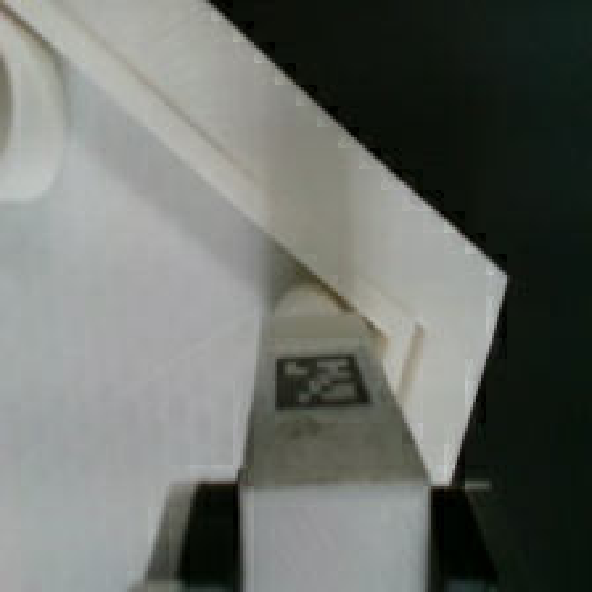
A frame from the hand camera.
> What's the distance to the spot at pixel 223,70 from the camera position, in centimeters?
The depth is 12.4 cm.
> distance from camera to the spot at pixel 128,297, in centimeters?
Close to 15.2 cm.
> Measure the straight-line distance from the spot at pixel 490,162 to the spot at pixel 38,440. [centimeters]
17.7 cm
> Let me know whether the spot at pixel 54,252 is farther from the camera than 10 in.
No
